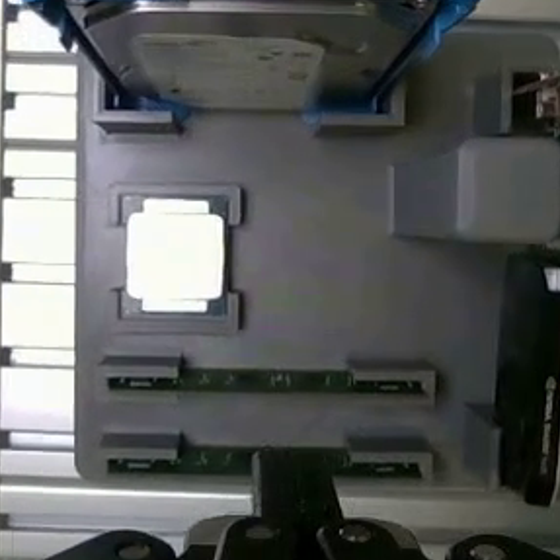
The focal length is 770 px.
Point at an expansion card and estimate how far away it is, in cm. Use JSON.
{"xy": [541, 387], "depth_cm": 27.9}
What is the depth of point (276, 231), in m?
0.348
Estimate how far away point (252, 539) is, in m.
0.108
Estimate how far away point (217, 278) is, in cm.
33.7
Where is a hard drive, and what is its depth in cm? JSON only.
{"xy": [250, 63], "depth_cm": 25.6}
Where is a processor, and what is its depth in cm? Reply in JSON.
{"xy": [176, 252], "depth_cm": 33.6}
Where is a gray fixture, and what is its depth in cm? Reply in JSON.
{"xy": [336, 297], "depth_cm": 34.8}
